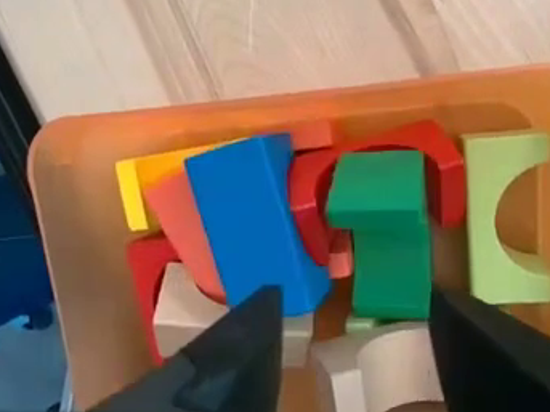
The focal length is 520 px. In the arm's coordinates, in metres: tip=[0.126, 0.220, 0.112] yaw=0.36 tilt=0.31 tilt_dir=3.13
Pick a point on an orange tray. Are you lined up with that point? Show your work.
Orange tray: pixel (84, 173)
Going straight down, the gripper lands at: (402, 231)
Error right in the image ≈ -0.119 m
Error up in the image ≈ 0.014 m
Image right, in the arm's axes = (cos(yaw), sin(yaw)) = (cos(0.36), sin(0.36)) = (0.936, 0.352)
Image up, in the arm's axes = (-sin(yaw), cos(yaw)) = (-0.352, 0.936)
Move = error right · image right + error up · image up = -0.119 · (0.936, 0.352) + 0.014 · (-0.352, 0.936) = (-0.116, -0.029) m
Target = tip + move = (0.126, 0.220) + (-0.116, -0.029) = (0.010, 0.191) m
Length of the move = √((-0.116)² + (-0.029)²) = 0.120 m
Lined up (within 0.02 m)? 0.120 ≥ 0.02, so no
